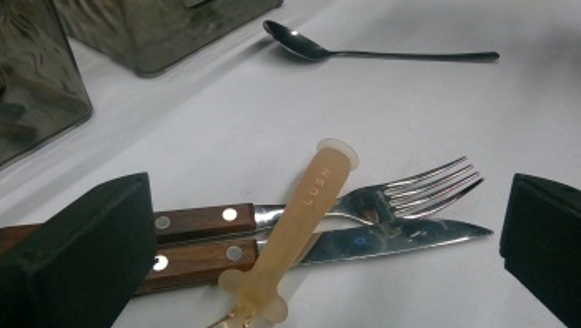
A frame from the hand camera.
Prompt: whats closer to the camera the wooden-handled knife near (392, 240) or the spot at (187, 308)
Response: spot at (187, 308)

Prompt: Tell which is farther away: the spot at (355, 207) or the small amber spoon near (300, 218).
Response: spot at (355, 207)

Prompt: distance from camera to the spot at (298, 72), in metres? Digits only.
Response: 0.242

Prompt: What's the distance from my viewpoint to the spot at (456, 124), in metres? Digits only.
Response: 0.221

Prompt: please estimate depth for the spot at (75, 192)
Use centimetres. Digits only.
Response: 16.3

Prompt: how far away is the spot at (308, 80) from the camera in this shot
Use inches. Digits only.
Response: 9.3

